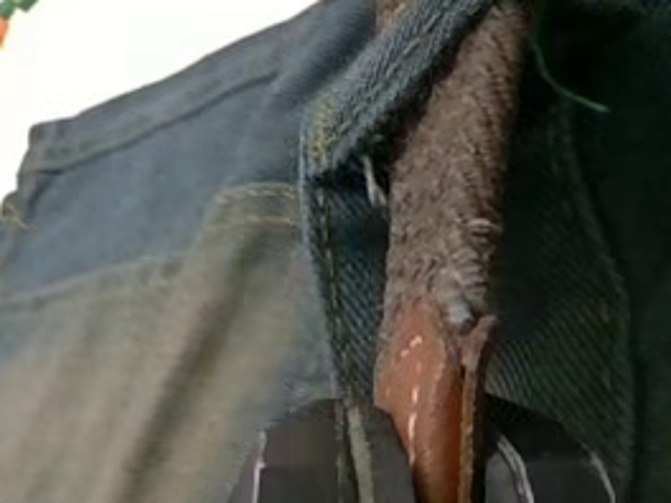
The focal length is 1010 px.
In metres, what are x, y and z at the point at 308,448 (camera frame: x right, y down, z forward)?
(-0.002, 0.015, 0.076)

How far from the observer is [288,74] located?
24.0 cm

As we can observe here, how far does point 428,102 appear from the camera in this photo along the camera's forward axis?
0.365 ft

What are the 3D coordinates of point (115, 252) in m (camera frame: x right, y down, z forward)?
(-0.062, 0.001, 0.287)

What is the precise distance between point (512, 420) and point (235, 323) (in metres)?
0.130

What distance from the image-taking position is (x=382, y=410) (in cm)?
8.4

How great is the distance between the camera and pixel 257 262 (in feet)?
0.686

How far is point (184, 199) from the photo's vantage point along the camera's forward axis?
0.895ft

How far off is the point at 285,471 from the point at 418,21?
0.058 metres

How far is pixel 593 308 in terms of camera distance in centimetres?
11.6

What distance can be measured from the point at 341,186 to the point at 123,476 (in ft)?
0.356

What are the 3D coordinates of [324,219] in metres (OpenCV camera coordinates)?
(-0.001, -0.004, 0.122)

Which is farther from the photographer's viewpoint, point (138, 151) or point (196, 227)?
point (138, 151)

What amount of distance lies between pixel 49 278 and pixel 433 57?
23.1 cm

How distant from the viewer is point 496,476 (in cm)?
7.5

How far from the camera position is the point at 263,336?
0.646 ft

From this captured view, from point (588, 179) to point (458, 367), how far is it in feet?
0.153

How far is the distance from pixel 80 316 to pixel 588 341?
19.2 cm

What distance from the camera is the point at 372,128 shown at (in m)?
0.114
